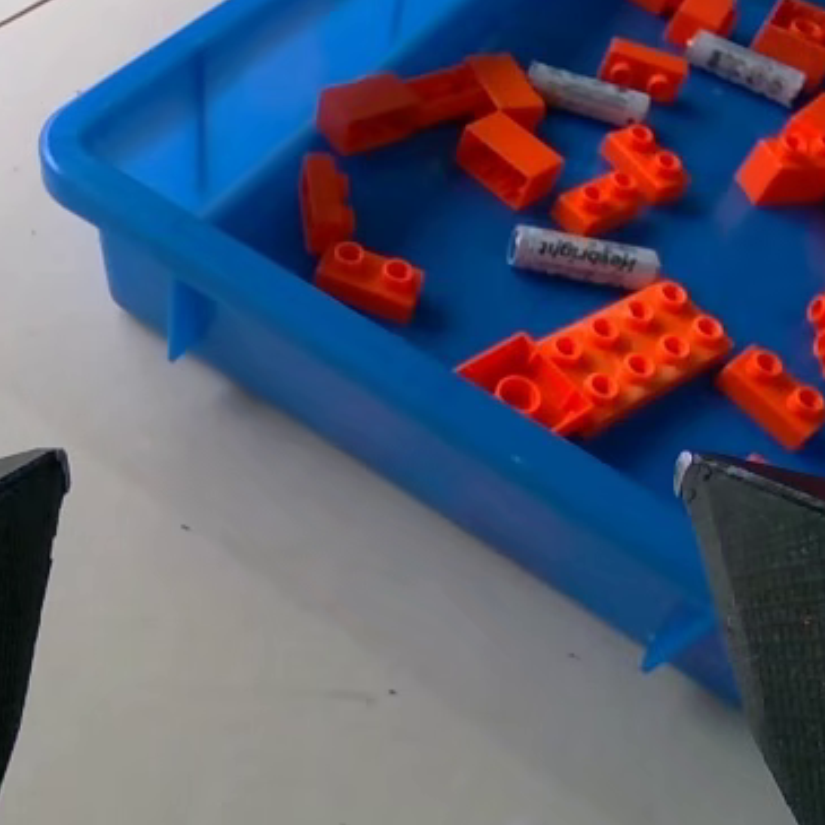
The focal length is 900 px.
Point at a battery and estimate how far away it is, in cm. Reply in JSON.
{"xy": [552, 252], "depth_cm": 25.7}
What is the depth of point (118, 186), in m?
0.189
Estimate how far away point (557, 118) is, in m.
0.308
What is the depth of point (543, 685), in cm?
19.7
